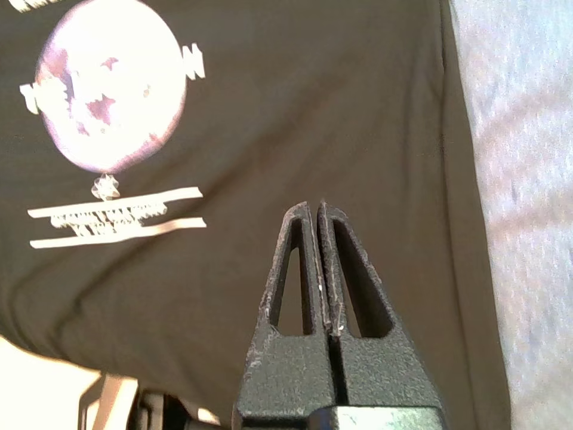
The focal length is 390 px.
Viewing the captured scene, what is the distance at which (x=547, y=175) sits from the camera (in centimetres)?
22.0

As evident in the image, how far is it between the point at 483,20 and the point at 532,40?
0.030m

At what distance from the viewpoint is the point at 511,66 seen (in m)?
0.227

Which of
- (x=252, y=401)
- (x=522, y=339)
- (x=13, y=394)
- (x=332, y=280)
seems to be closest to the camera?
(x=252, y=401)

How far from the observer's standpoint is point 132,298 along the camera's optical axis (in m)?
0.292

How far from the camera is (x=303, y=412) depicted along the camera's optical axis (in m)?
0.066

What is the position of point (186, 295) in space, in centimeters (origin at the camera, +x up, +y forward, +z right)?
(-5.9, 27.9, -7.3)

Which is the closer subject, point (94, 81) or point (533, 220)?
point (533, 220)

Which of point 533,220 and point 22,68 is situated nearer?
point 533,220

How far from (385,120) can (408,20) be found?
6.2cm

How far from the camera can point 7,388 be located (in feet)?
3.567

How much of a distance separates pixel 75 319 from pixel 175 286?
0.103 m

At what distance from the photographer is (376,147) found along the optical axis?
24.2 centimetres

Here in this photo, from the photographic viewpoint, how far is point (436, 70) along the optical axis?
0.756 feet

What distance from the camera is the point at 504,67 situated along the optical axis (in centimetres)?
22.8

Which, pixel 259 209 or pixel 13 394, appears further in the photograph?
pixel 13 394

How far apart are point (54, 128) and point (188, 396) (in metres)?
0.241

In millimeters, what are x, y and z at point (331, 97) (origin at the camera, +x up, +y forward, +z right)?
(76, 247, 29)

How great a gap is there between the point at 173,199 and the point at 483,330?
21.9cm

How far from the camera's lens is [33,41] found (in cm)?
31.1

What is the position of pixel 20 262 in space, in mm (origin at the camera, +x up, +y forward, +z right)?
(-41, 324, -229)

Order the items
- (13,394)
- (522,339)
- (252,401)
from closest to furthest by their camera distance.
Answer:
(252,401) < (522,339) < (13,394)

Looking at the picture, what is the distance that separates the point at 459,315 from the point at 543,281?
5.0 centimetres
